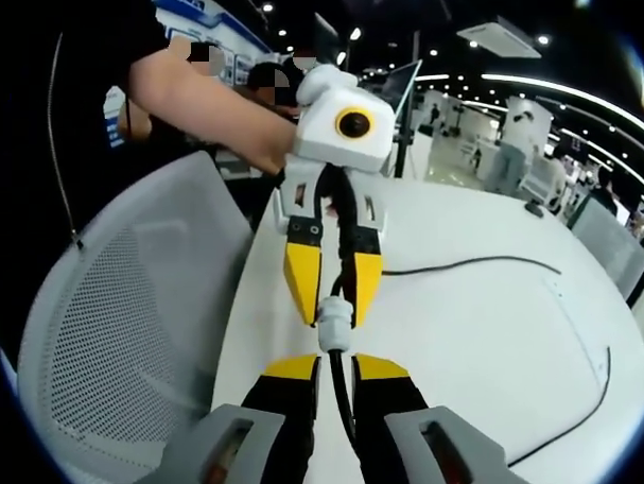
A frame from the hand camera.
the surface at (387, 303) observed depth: 27 centimetres
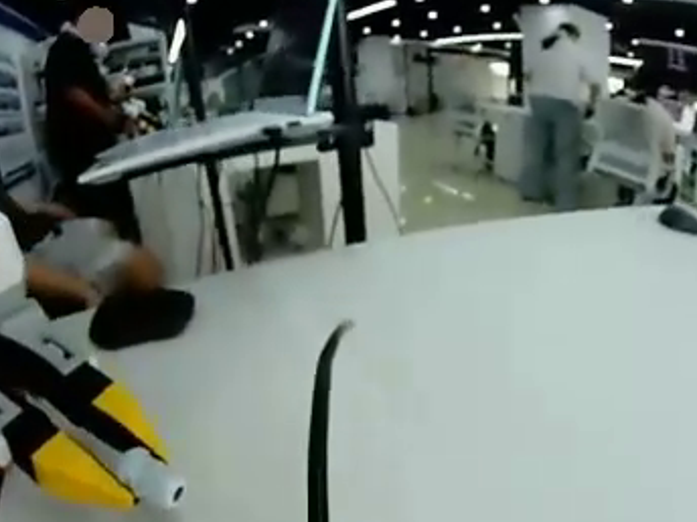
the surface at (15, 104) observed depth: 282 centimetres
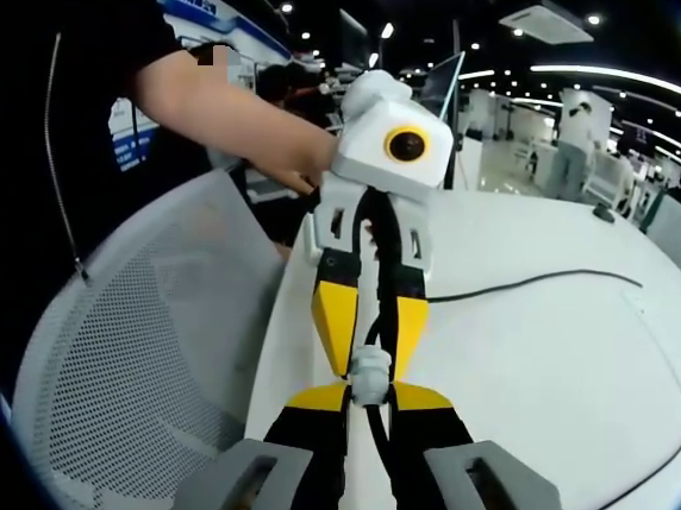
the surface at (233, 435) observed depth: 18 centimetres
